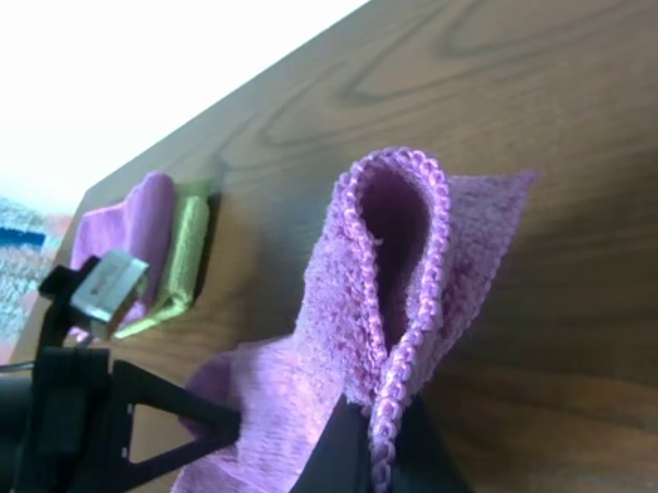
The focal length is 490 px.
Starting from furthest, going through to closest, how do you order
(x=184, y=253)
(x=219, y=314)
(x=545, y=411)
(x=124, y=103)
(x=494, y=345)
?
1. (x=124, y=103)
2. (x=184, y=253)
3. (x=219, y=314)
4. (x=494, y=345)
5. (x=545, y=411)

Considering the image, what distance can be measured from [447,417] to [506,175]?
11.6cm

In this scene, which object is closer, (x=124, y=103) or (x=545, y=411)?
(x=545, y=411)

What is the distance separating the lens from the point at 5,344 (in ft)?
3.38

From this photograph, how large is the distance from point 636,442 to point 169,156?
61.5 cm

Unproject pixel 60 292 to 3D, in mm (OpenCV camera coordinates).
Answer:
(-141, 24, 269)

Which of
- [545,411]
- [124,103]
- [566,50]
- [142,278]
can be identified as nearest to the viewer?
[545,411]

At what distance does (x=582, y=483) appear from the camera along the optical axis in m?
0.15

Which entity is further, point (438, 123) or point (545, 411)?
point (438, 123)

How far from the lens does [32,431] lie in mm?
213

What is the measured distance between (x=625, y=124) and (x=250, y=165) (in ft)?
1.07

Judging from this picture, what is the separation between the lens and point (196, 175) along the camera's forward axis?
0.54 m

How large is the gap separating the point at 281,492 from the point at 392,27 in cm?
32.2

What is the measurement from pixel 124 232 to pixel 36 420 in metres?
0.28

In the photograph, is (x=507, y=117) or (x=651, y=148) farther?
(x=507, y=117)

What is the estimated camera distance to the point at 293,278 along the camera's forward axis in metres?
0.33

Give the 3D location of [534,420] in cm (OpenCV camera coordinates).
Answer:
(7.7, 6.5, 17.5)

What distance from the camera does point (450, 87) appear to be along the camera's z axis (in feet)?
0.94

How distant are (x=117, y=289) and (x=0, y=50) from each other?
52.3 cm

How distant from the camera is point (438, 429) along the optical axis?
7.99 inches

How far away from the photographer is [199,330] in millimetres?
393

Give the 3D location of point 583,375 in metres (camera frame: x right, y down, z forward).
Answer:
(0.092, 0.047, 0.168)

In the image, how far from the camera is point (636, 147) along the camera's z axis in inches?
7.28
